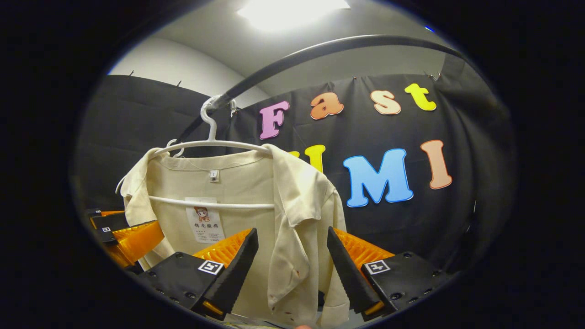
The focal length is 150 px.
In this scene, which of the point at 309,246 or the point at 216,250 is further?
the point at 309,246

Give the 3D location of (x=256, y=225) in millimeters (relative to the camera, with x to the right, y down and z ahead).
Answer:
(-53, 91, 186)

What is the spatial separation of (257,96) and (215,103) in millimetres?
2474

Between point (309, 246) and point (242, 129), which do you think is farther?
point (242, 129)

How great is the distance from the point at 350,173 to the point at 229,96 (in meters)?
0.667

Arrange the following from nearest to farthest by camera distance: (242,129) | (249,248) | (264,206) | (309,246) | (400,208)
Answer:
(249,248) < (309,246) < (264,206) < (400,208) < (242,129)

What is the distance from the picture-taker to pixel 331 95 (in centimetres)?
87.8

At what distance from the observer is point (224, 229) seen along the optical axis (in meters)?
0.181

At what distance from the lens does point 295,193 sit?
16.7cm

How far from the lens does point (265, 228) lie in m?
0.185

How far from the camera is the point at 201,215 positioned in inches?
6.80

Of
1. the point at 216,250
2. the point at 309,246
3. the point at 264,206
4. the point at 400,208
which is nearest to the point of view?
the point at 216,250

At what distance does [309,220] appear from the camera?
0.514 feet

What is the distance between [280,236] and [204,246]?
0.142 metres

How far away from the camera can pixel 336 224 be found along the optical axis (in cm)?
19.6

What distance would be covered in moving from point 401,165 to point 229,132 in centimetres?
137.3

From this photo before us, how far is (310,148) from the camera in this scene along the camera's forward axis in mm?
844

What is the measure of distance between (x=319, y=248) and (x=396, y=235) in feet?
2.071

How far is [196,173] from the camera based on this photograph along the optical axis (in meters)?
0.181

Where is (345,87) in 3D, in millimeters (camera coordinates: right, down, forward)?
(367, -654, 848)

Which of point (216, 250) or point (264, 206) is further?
point (264, 206)

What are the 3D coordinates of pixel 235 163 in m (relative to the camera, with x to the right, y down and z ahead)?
(-0.085, -0.007, 0.199)

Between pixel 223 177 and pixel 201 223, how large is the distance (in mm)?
90
